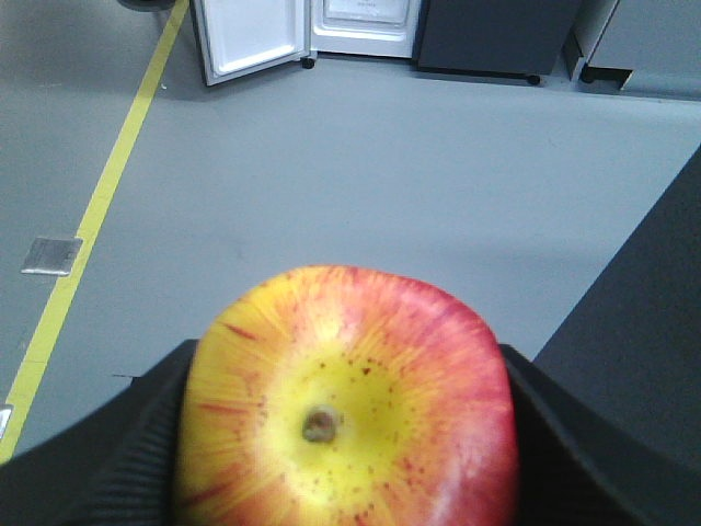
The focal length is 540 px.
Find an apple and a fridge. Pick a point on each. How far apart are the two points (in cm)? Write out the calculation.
Apple: at (346, 402), depth ~ 9.6 cm
Fridge: at (246, 37), depth ~ 170.2 cm
Difference in the image plane ~ 75.6 cm
Depth difference = 170.2 - 9.6 = 160.6 cm
Straight-line distance = sqrt(difference in the image plane**2 + depth difference**2) = sqrt(75.6**2 + 160.6**2) = 177.5 cm
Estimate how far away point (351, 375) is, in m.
0.098
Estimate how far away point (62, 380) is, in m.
1.183
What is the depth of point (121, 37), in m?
1.966
